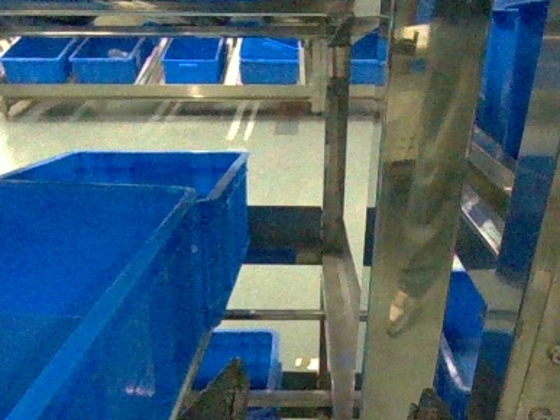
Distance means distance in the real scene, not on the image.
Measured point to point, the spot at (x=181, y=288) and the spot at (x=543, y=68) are 376 mm apart.
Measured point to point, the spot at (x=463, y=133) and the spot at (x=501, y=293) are 125 mm apart.
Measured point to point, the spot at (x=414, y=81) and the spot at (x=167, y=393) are 383 mm apart.
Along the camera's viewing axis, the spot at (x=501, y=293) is 316 mm out.
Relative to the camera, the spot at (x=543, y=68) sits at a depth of 270 mm.
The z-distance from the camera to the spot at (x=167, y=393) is 505 mm.
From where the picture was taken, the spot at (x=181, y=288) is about 545 mm away.
